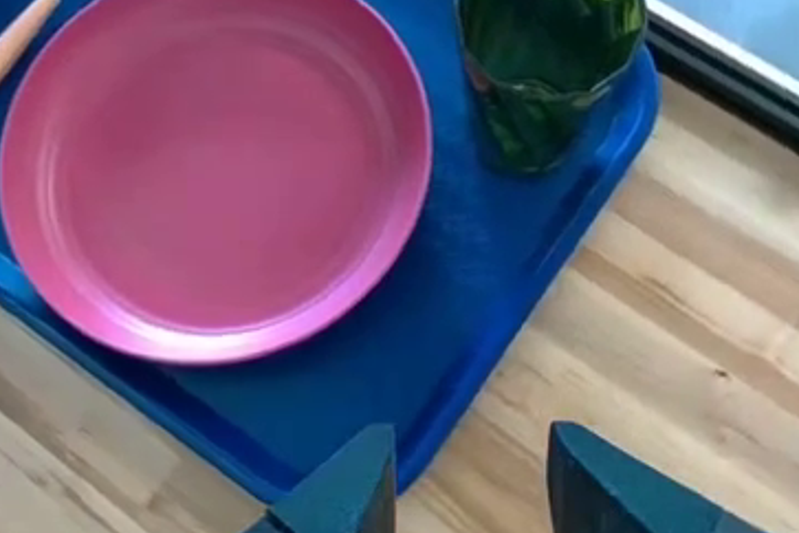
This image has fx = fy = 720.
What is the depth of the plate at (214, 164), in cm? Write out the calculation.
Physical size ~ 25.0 cm
Edge pixels: (1, 160), (430, 160)
Size in pixels = 430 - 1 = 429 px
Distance from the camera = focal length * physical size / size in pixels = 720 * 25.0 / 429 = 42.0 cm
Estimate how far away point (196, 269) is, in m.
0.423
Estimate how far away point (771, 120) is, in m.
0.429
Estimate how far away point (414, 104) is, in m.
0.413
